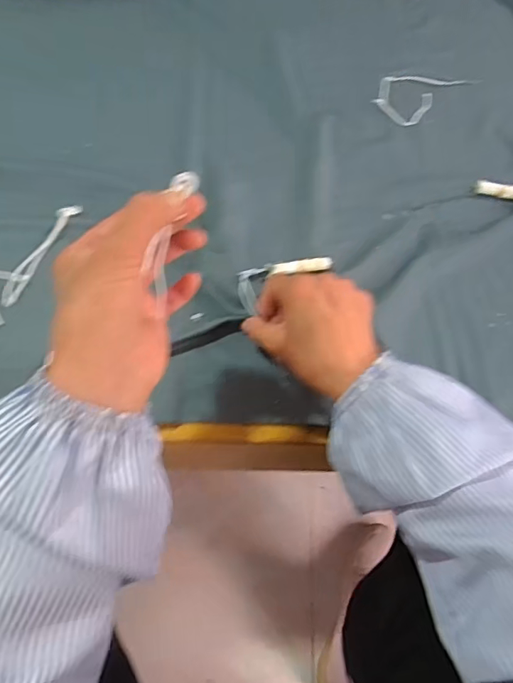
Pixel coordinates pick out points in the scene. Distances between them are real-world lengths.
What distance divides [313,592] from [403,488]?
1.934 feet

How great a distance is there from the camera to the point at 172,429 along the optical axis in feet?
1.402

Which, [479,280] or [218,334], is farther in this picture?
[479,280]

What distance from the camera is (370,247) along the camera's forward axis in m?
0.530

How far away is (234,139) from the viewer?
592 mm

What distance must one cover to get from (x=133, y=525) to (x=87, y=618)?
0.048m

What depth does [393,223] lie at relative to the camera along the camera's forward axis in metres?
0.551

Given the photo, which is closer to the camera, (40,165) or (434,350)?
(434,350)

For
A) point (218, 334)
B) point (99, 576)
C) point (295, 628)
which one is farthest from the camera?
point (295, 628)

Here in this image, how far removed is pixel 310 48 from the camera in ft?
2.284

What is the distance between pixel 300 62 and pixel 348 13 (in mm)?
171

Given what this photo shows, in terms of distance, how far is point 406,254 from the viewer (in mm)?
526

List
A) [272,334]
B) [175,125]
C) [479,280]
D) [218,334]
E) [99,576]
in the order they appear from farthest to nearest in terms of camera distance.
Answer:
1. [175,125]
2. [479,280]
3. [218,334]
4. [272,334]
5. [99,576]

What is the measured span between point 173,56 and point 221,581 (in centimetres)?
80.3

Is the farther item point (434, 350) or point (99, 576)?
point (434, 350)

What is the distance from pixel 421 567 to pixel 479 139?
54.5 centimetres

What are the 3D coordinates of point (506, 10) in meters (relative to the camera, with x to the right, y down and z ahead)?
(0.399, -0.527, 0.793)

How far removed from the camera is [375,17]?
2.509 ft

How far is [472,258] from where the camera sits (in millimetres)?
533

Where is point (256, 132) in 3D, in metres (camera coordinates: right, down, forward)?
(0.000, -0.251, 0.598)

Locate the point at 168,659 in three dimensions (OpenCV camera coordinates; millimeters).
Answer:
(-136, 491, 768)

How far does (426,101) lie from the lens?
0.674 m

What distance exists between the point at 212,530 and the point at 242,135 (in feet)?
2.105
